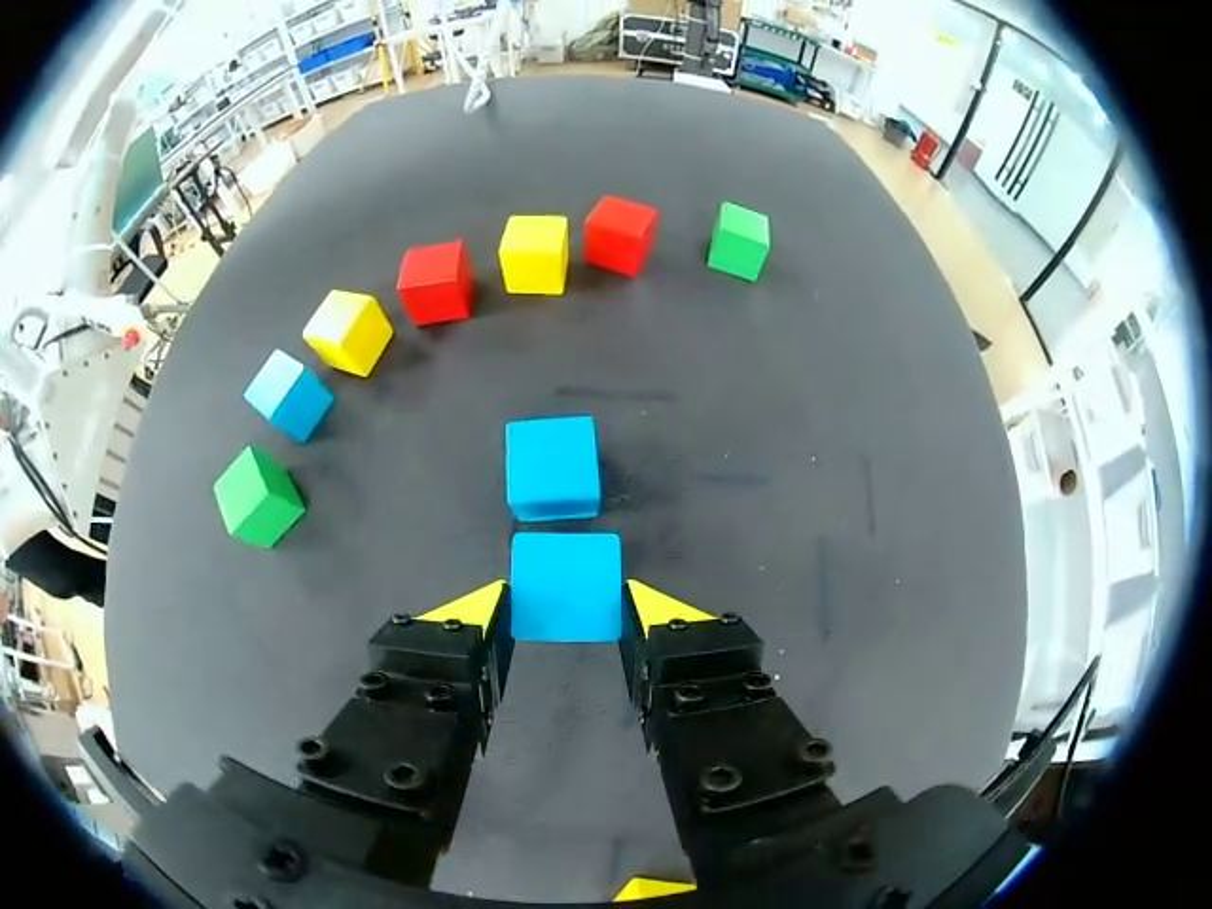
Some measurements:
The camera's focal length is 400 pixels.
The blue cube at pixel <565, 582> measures 2.8 centimeters across.
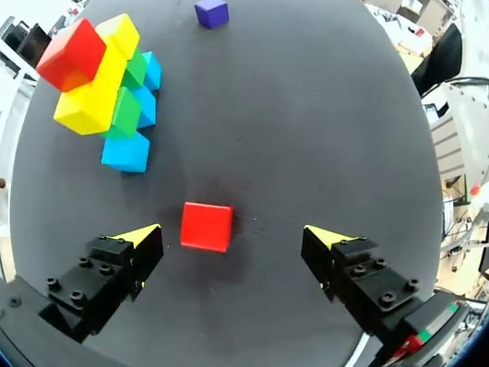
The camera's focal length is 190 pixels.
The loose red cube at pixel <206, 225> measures 3.5 centimeters across.
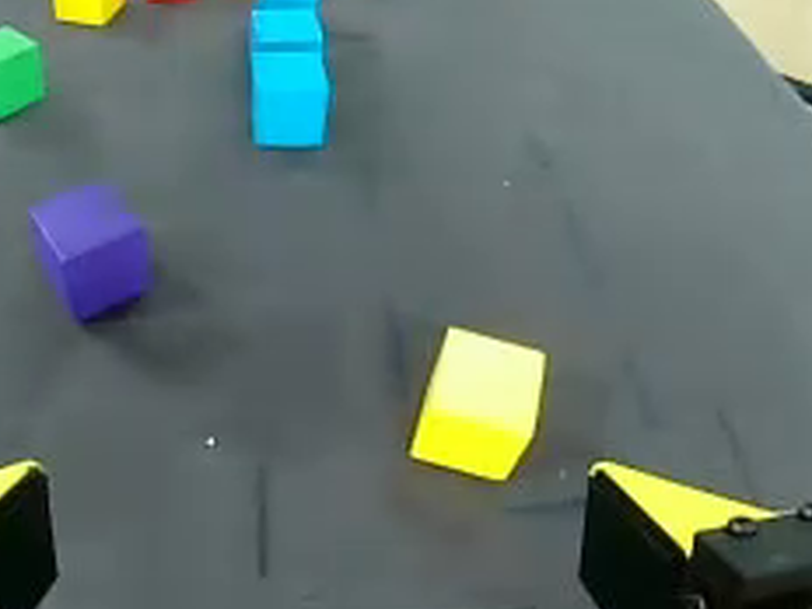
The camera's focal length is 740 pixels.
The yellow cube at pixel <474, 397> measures 3.2 centimeters across.
